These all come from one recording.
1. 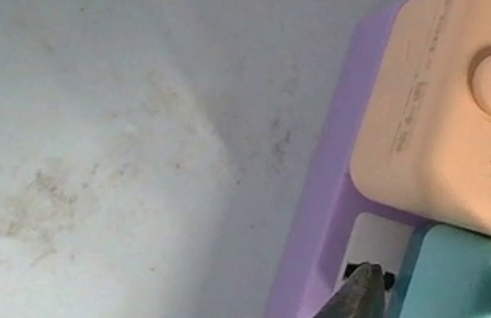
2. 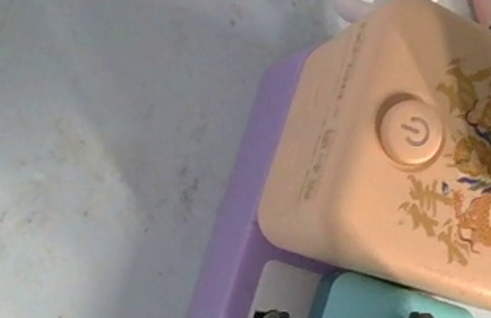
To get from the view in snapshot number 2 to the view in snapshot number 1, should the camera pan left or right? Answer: left
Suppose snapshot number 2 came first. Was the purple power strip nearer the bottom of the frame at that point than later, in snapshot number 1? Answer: yes
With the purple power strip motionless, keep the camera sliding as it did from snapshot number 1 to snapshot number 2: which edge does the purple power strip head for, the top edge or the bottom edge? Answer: the bottom edge
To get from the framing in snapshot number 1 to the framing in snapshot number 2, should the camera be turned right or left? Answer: right
